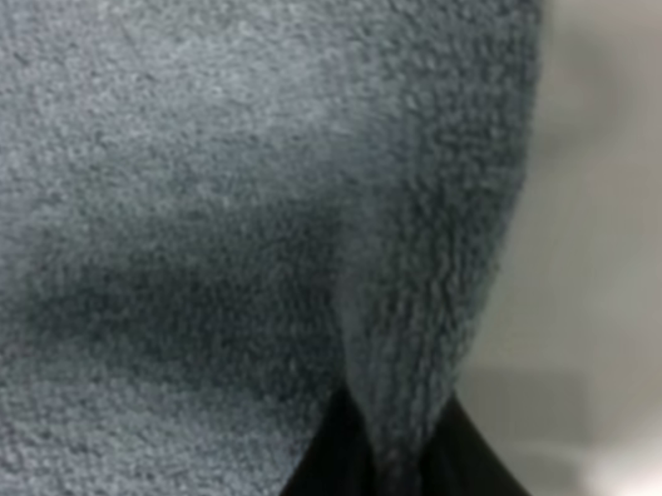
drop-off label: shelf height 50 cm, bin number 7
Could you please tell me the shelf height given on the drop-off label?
The shelf height on the label is 50 cm.
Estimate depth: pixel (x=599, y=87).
10.7 cm
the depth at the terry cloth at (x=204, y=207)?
11.1 cm
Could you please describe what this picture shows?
A close-up, slightly blurry view shows a grey, fuzzy-textured cloth gathered toward dark shapes at the bottom edge, with a pale, blurred surface on the right.
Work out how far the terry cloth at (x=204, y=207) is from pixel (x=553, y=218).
5.1 cm
